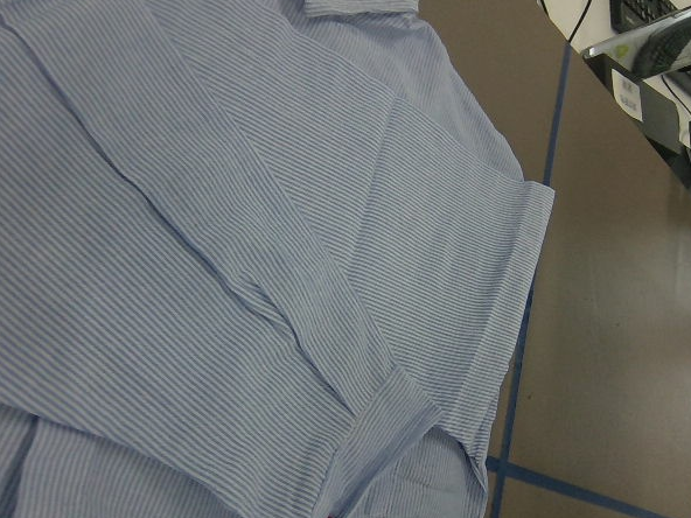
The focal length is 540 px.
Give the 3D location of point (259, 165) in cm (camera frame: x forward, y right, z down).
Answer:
(27.8, -4.4, -4.8)

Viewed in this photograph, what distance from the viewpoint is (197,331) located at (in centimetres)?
24.9

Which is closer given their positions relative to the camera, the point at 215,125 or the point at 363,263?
the point at 215,125

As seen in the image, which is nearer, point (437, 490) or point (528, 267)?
point (437, 490)

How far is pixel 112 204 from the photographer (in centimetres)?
23.1

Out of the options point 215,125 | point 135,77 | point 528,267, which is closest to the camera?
point 135,77

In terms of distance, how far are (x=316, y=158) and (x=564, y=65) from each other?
1.086ft

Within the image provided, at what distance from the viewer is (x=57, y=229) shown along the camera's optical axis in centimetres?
21.7

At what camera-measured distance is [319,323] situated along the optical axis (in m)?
0.293

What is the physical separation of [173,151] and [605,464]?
463 mm

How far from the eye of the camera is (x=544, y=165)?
47.3 centimetres

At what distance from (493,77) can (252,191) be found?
0.256 m

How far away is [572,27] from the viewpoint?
2.537 ft

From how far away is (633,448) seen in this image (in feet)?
1.739

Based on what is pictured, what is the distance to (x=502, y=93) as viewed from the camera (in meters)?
0.442

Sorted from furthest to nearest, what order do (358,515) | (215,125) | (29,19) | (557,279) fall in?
(557,279)
(358,515)
(215,125)
(29,19)

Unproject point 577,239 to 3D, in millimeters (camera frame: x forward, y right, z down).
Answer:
(497, 212, -18)

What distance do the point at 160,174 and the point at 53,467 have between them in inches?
4.92

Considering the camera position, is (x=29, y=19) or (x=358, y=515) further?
(x=358, y=515)

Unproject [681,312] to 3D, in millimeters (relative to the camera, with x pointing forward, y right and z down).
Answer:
(640, 398, 63)

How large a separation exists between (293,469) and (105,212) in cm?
15.3

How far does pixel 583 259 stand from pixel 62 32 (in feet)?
1.463

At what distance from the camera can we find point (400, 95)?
361 millimetres
